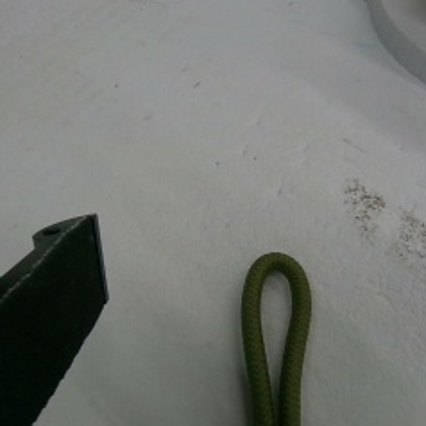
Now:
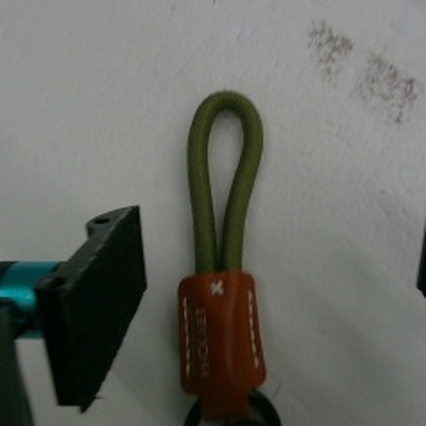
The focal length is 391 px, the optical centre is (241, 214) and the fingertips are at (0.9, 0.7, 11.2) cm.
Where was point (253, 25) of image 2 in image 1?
[292, 183]
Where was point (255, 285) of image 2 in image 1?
out of view
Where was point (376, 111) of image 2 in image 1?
[414, 269]
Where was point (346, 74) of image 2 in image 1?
[382, 231]
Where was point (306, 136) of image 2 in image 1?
[351, 295]
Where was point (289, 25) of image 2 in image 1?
[325, 183]
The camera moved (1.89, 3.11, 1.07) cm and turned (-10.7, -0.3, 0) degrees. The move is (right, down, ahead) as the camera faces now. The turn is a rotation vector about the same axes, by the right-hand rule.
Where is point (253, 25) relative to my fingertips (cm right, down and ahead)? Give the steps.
In image 1: (292, 183)
Lens distortion: small
With the camera's turn undone = (292, 183) rotated by (10.7, 0.3, 0) degrees = (296, 107)
Parallax in y = 107 − 25 = 82 px
Pixels from centre = 107 − 214 = -107 px
Depth = (focal length × move down − pixels from centre × move ahead) / parallax = (391 × 3.11 − (-107) × 1.07) / 82 = (1216.01 − (-114.49)) / 82 = 1330.5 / 82 = 16.2 cm
Right of the camera = (x − centre x) × depth / focal length = (253 − 241) × 16.2 / 391 = 0.5 cm
Down from the camera = (y − centre y) × depth / focal length = (25 − 214) × 16.2 / 391 = -7.8 cm
From the fingertips = (right, down, depth) − fingertips = (0.5, -7.8, 16.2) − (0.9, 0.7, 11.2) = (-0.4, -8.5, 5.0) cm
Would the fingertips close on that exact spot? no
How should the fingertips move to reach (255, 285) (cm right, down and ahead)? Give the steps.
In image 1: out of view, so can't triangulate
Depth ≈ 12.4 cm
Right of the camera = (x − centre x) × depth / focal length = (255 − 241) × 12.4 / 391 = 0.4 cm
Down from the camera = (y − centre y) × depth / focal length = (285 − 214) × 12.4 / 391 = 2.3 cm
From the fingertips = (right, down, depth) − fingertips = (0.4, 2.3, 12.4) − (0.9, 0.7, 11.2) = (-0.5, 1.6, 1.2) cm
Would the fingertips close on that exact spot? no
